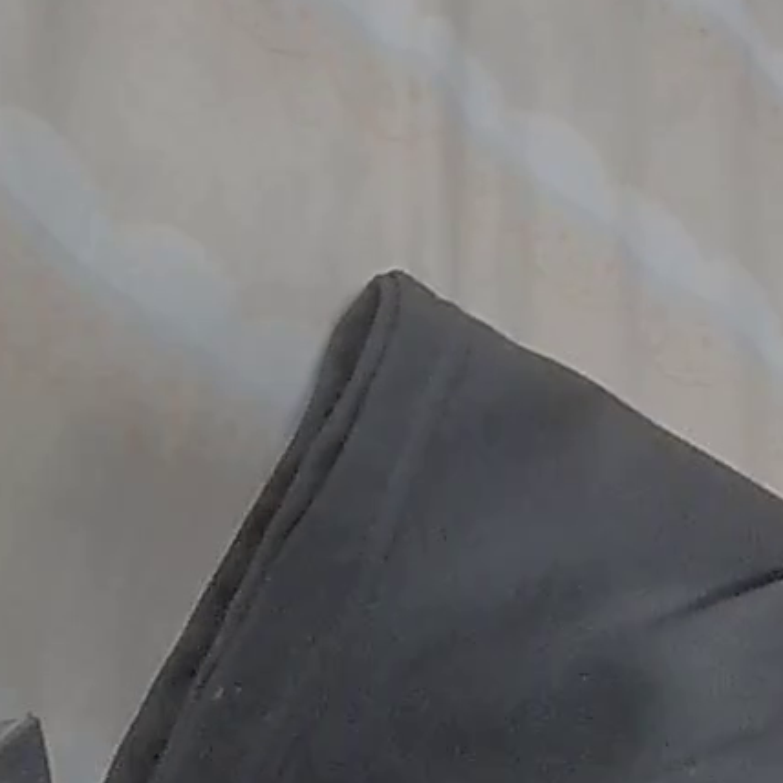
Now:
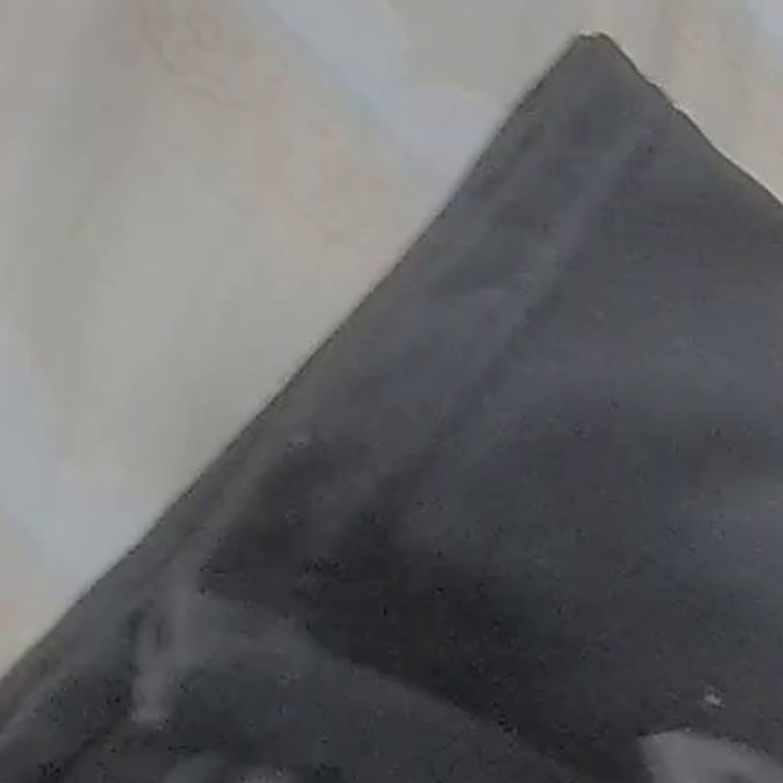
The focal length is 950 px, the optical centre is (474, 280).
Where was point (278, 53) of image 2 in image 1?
[121, 328]
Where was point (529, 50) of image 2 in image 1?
[337, 270]
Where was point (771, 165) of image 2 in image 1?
[562, 317]
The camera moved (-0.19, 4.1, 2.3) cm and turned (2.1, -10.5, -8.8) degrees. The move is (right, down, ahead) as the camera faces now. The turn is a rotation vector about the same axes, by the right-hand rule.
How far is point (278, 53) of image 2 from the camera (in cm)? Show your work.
Match in image 1: (121, 328)
Lens distortion: too large to triangulate
Depth by eye ≈ 14.0 cm
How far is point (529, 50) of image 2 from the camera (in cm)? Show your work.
Match in image 1: (337, 270)
Lens distortion: small
Without the rotation = (337, 270) rotated by (-2.1, 10.5, 8.8) degrees = (512, 297)
Parallax in y = 297 - 50 = 247 px
Pixels from centre = 297 - 280 = 17 px
Depth = (focal length · move down - pixels from centre · move ahead) / parallax = (950 · 4.1 - 17 · 2.3) / 247 = (3895 - 39.1) / 247 = 3855.9 / 247 = 15.6 cm
